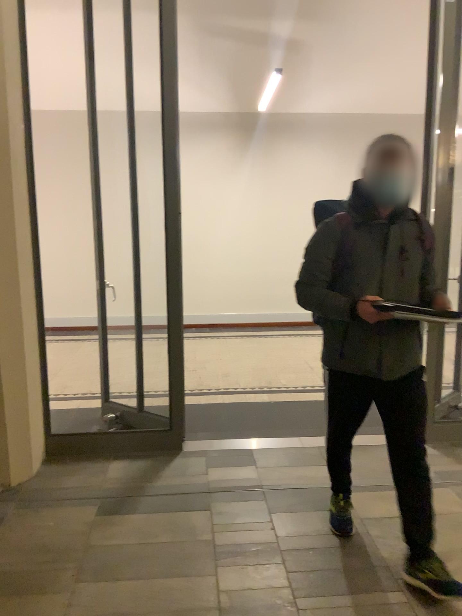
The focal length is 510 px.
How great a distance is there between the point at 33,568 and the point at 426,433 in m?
2.53

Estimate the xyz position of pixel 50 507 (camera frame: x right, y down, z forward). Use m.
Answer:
(-0.95, 1.09, 2.71)

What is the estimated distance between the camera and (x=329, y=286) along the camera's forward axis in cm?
222

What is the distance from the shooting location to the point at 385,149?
2066 millimetres

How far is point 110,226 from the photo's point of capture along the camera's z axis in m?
4.66

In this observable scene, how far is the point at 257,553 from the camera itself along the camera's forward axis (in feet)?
7.66

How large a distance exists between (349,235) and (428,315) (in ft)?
1.50

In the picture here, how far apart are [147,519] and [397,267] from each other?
174cm

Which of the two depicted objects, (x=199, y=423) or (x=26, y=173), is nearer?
(x=26, y=173)

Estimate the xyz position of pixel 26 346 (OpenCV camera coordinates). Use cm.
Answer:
(-119, 27, 301)

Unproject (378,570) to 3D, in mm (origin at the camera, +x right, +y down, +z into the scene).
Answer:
(640, 1166, 2223)

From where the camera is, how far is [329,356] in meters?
2.31

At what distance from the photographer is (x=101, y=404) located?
3619mm

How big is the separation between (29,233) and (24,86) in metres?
0.82

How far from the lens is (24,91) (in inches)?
114

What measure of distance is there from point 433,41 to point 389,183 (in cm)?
175

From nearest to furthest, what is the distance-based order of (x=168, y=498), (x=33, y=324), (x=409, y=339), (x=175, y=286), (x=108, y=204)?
(x=409, y=339) → (x=168, y=498) → (x=33, y=324) → (x=175, y=286) → (x=108, y=204)

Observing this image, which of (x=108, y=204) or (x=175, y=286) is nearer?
(x=175, y=286)

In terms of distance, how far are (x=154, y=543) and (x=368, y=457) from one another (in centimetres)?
148

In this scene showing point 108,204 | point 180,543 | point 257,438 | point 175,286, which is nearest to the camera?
point 180,543

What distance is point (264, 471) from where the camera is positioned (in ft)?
10.2

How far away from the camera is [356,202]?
2.16m

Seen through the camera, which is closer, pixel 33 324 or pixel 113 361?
pixel 33 324
